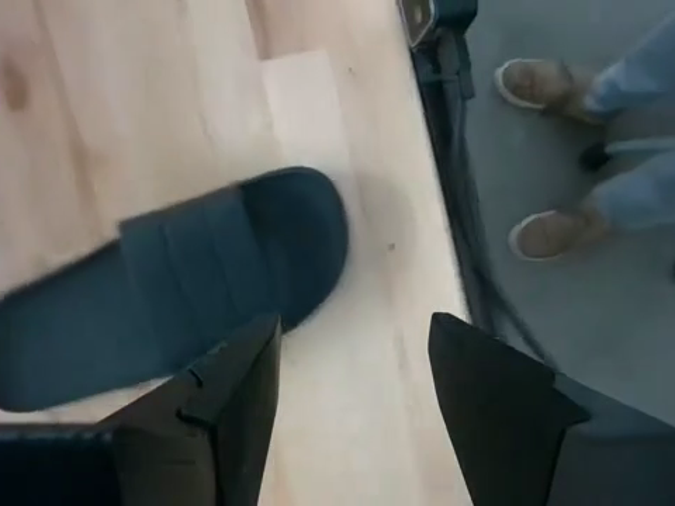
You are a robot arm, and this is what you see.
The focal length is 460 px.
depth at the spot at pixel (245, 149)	29.5 centimetres
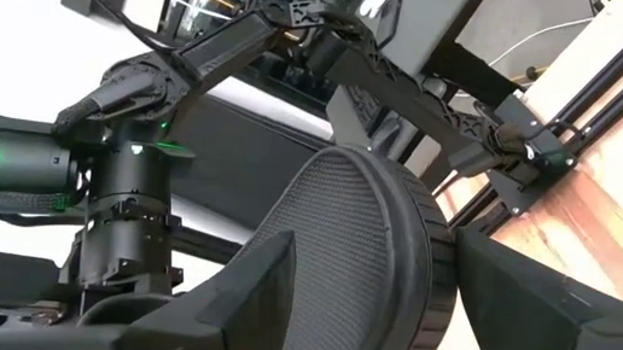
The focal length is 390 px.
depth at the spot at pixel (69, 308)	21.9 centimetres
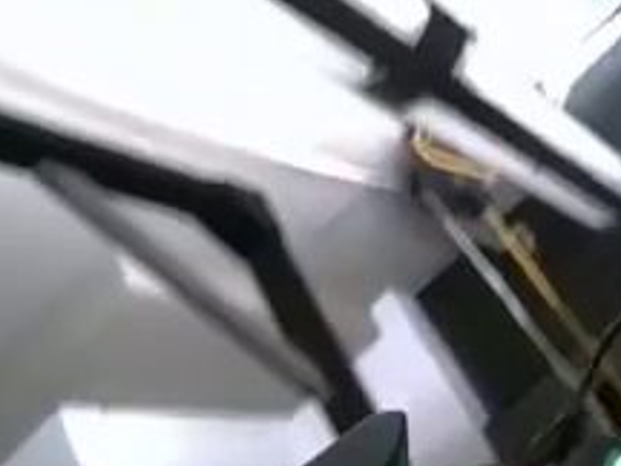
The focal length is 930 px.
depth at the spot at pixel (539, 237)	371.7 centimetres
